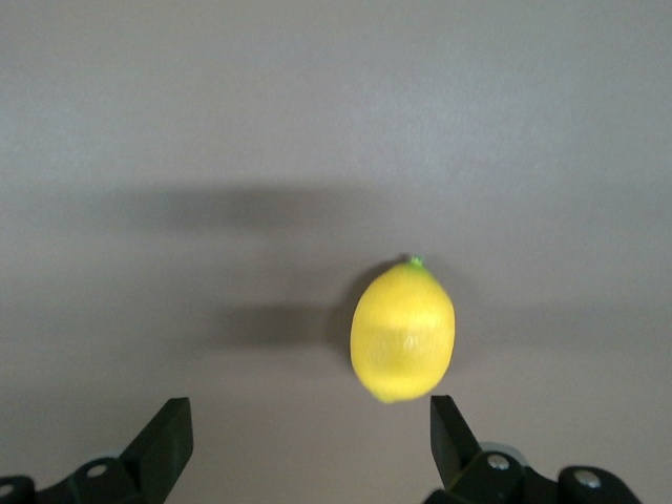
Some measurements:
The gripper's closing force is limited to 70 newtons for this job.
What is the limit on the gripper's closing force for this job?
The gripper's closing force is limited to 70 newtons.
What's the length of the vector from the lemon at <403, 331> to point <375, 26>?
184 mm
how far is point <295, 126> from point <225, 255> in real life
99 mm
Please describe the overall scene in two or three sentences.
A single yellow lemon rests on a plain grey surface, with soft shadows extending to its left. Two dark gripper fingers enter from the bottom corners of the view. The rest of the surface is empty.
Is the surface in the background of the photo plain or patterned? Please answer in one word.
Plain
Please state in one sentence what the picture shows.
The picture shows a yellow lemon with a green tip on a plain grey surface, with two black gripper fingers at the lower edge.
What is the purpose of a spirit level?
A spirit level is used to check whether a surface is horizontal or vertical.
